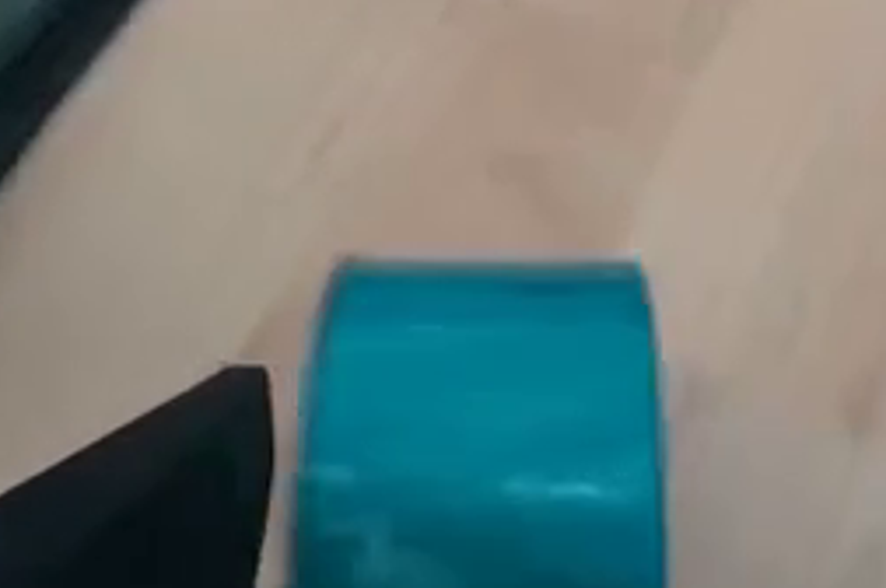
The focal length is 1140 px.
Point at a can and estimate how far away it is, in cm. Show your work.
Location: (481, 523)
Edges: (292, 549), (663, 549)
Apparent size = 663 - 292 = 371 px
True size ≈ 3.5 cm
Distance from the camera = focal length · true size / apparent size = 1140 · 3.5 / 371 = 10.8 cm
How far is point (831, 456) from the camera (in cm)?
16.0
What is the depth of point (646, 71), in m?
0.194
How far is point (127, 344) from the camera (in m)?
0.178
